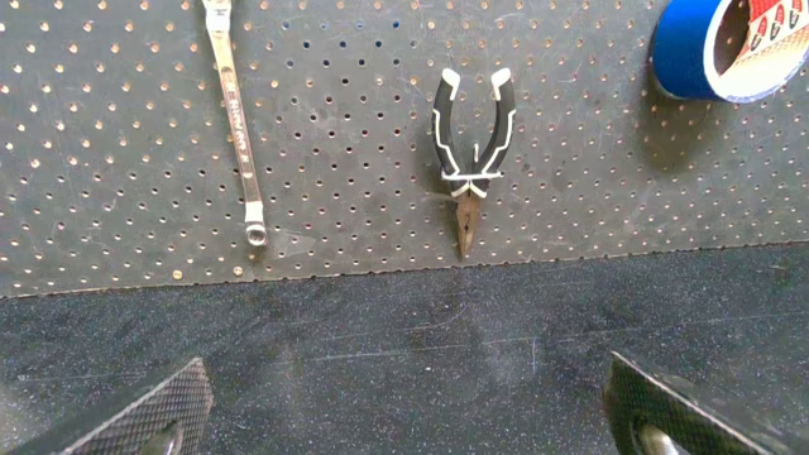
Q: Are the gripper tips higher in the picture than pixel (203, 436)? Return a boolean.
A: True.
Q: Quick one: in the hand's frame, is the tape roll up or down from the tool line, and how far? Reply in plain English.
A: In the tool frame, the up-or-down offset from the tool line to the tape roll is 6 centimeters up.
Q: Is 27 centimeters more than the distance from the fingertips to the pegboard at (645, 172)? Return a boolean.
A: False
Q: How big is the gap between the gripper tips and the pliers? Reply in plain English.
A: The gap from the gripper tips to the pliers is around 24 centimeters.
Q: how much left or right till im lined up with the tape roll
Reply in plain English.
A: The horizontal offset in the image from the tool tip to the tape roll is 24 centimeters to the right.
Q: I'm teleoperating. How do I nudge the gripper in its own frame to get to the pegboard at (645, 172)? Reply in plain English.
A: Measured from the fingertips in the gripper frame, the pegboard at (645, 172) lies 21 centimeters to the right, 5 centimeters down and 30 centimeters forward.
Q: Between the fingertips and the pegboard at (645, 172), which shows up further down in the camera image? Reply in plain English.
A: The fingertips are further down in the camera image.
